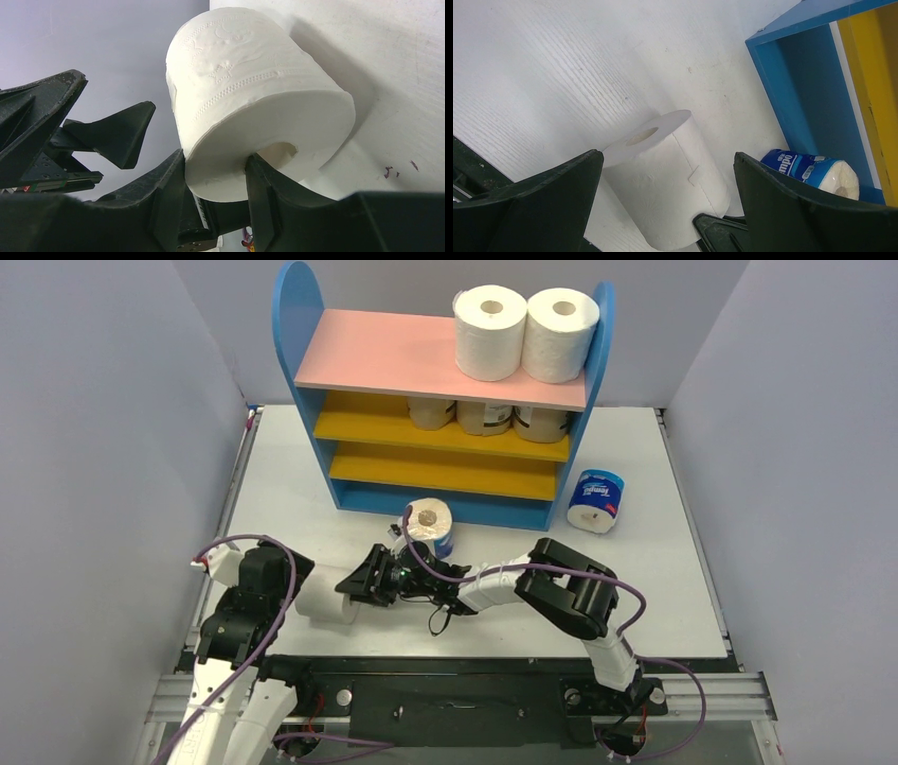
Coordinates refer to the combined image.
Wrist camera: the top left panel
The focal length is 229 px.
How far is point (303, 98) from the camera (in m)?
0.11
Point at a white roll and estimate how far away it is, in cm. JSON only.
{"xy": [252, 79], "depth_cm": 10.9}
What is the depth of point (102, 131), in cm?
24.8
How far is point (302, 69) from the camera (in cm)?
11.4
